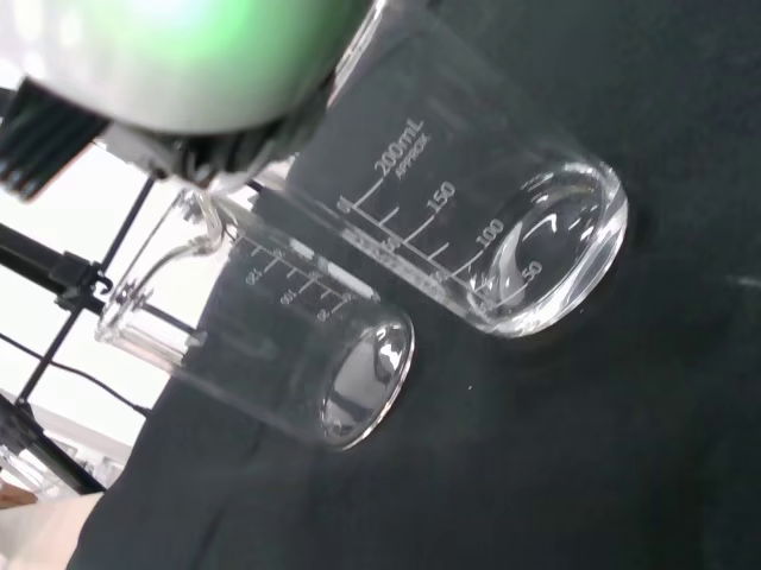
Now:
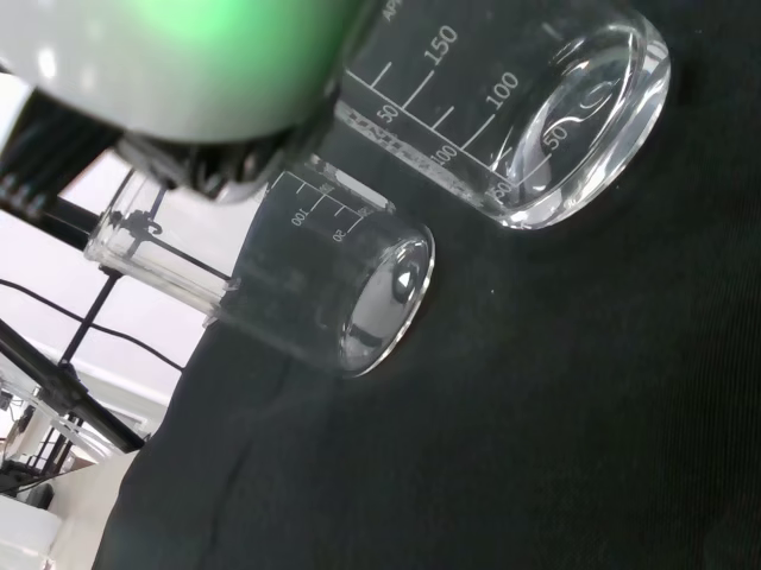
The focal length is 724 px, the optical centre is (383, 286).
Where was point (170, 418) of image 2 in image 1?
[133, 466]
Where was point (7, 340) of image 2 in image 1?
out of view
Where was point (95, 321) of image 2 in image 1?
[54, 358]
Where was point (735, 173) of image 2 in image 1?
[682, 320]
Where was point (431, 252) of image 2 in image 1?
[410, 337]
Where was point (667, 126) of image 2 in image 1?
[625, 263]
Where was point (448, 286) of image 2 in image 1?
[428, 375]
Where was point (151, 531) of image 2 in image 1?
out of view
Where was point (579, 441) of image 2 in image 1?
[552, 542]
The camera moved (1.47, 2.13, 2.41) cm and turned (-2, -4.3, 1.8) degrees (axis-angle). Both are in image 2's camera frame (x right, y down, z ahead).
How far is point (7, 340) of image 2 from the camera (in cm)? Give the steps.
In image 1: out of view, so can't triangulate
Depth by eye ≈ 68.3 cm
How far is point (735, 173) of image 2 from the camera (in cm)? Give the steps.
In image 1: (682, 320)
Lens distortion: small
Corrected for the turn = (682, 320) rotated by (2, 4.3, -1.8) degrees = (748, 285)
Disparity in y = 285 - 173 = 112 px
Pixels from centre = 285 - 286 = -1 px
Depth = (focal length * move down - pixels from centre * move ahead) / disparity = (724 * 2.13 - (-1) * 2.41) / 112 = (1542.12 - (-2.41)) / 112 = 1544.53 / 112 = 13.8 cm
